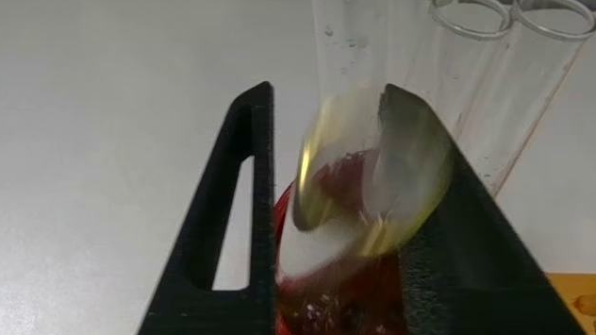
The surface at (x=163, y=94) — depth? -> Looks like 302 mm.
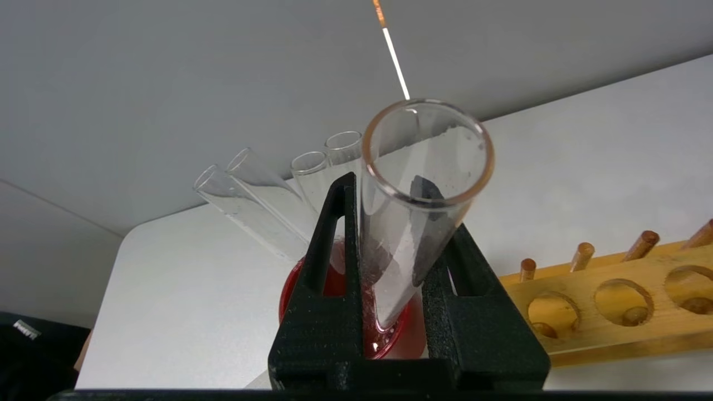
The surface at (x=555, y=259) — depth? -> Looks like 263 mm.
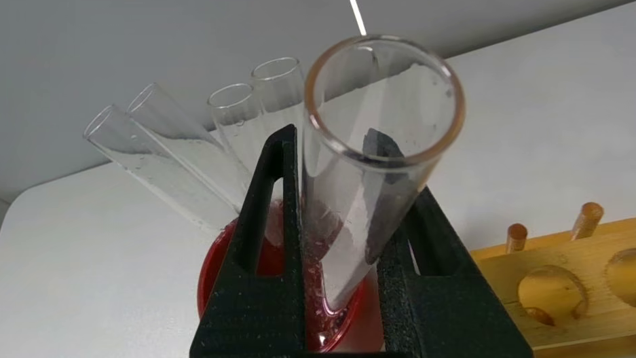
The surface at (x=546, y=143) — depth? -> Looks like 285 mm.
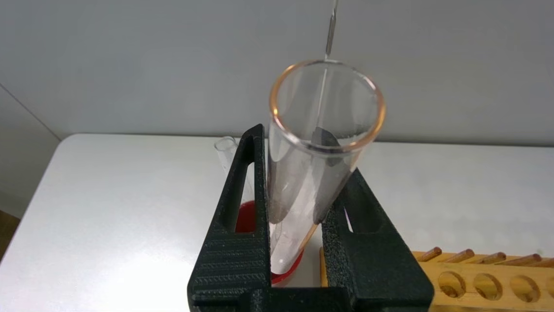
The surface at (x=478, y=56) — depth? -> Looks like 327 mm.
